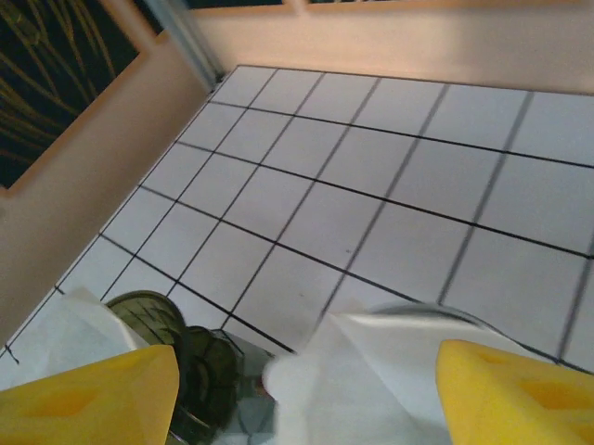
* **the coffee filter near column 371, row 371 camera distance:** 16.9 cm
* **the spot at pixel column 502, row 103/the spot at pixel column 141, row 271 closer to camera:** the spot at pixel column 502, row 103
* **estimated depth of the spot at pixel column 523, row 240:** 35.0 cm
